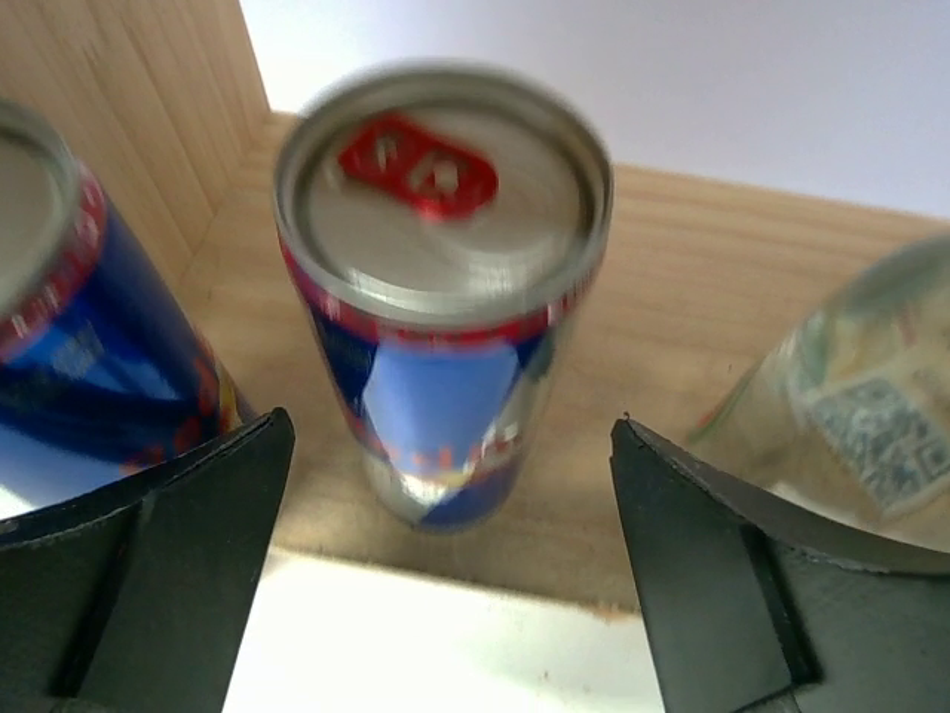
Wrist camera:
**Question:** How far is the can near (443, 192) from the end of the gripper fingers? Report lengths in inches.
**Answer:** 2.9 in

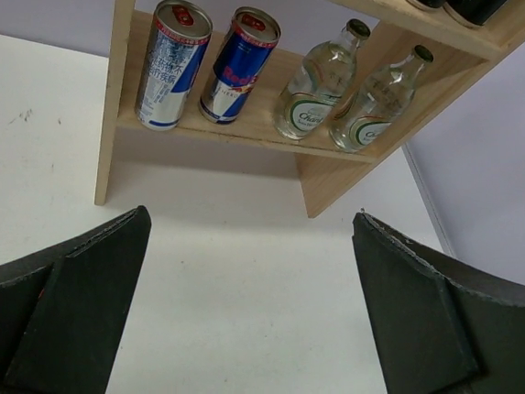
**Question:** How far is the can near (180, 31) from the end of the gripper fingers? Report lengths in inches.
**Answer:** 8.6 in

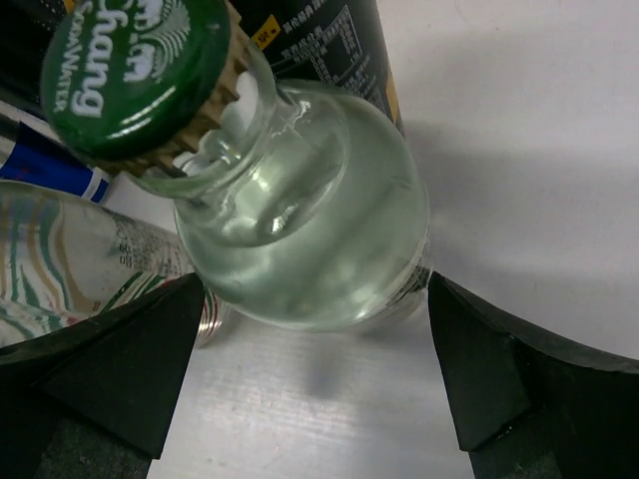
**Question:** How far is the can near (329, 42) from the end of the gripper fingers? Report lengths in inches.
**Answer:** 3.4 in

